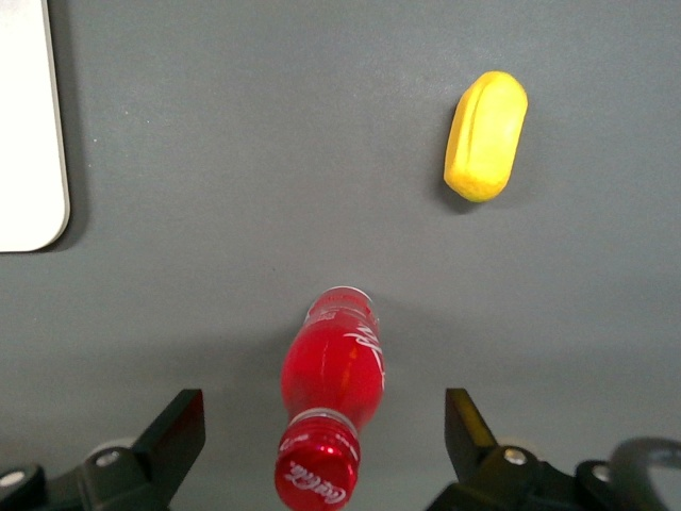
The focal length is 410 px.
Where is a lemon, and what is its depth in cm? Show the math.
Location: (485, 135)
Opposite edges: (468, 201), (500, 71)
Apparent span = sqrt((500 - 468)^2 + (201 - 71)^2) = 134 px
Real span: about 8.1 cm
Distance from the camera = focal length * real span / apparent span = 410 * 8.1 / 134 = 24.8 cm
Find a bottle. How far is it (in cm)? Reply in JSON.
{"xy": [331, 398], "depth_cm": 15.8}
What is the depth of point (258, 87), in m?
0.29
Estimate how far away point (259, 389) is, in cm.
31.6
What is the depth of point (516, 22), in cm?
28.0
